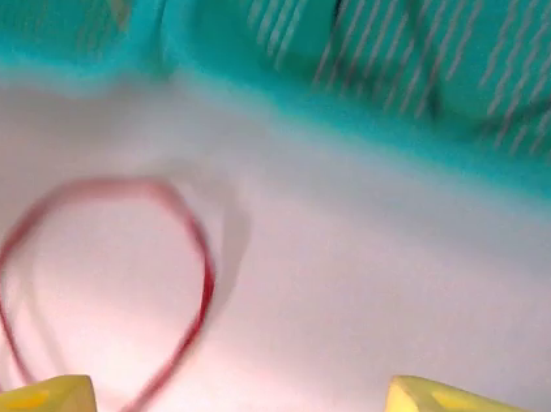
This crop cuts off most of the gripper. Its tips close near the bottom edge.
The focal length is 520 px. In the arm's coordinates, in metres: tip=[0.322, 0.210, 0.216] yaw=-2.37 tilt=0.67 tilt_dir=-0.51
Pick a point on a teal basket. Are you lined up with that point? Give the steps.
Teal basket: pixel (478, 7)
Spot straight below the gripper: (318, 337)
Offset right in the picture ≈ 0.095 m
Offset up in the picture ≈ 0.184 m
Picture right, in the arm's axes = (cos(yaw), sin(yaw)) = (cos(-2.37), sin(-2.37)) = (-0.717, -0.697)
Picture up, in the arm's axes = (-sin(yaw), cos(yaw)) = (0.697, -0.717)
Move = offset right × picture right + offset up × picture up = 0.095 × (-0.717, -0.697) + 0.184 × (0.697, -0.717) = (0.060, -0.198) m
Target = tip + move = (0.322, 0.210) + (0.060, -0.198) = (0.382, 0.012) m
Length of the move = √(0.060² + (-0.198)²) = 0.207 m
Lined up (within 0.02 m)? 0.207 ≥ 0.02, so no
